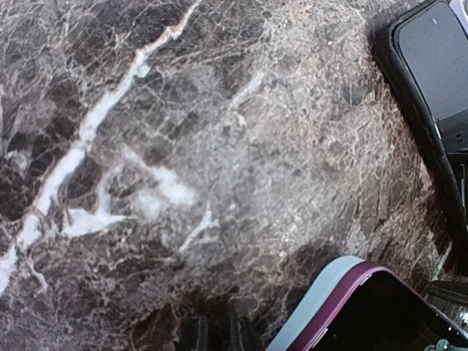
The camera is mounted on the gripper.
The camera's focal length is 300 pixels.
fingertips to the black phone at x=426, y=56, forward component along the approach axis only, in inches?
about 2.1 inches
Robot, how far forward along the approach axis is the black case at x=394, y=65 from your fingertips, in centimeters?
about 4.9 centimeters
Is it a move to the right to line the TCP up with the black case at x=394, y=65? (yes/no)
yes
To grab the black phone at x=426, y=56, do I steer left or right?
right
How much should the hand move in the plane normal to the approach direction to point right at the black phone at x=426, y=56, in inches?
right by 3.6 inches, up by 3.6 inches
